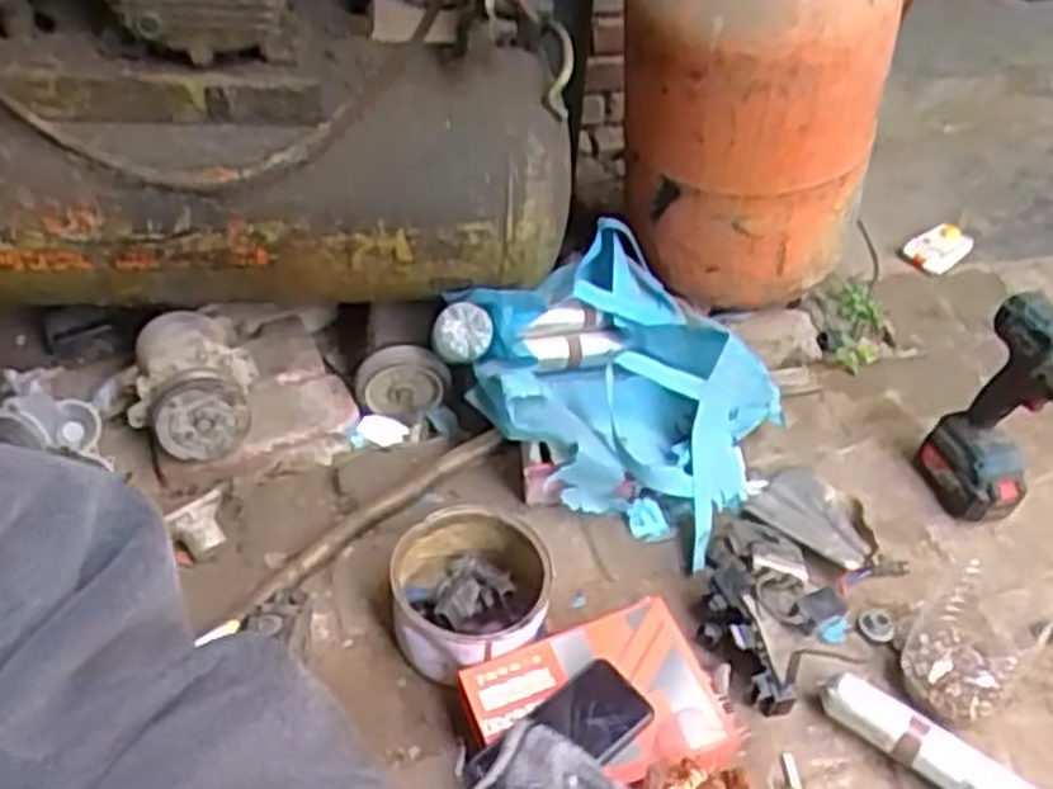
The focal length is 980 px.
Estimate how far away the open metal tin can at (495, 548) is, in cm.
95.0
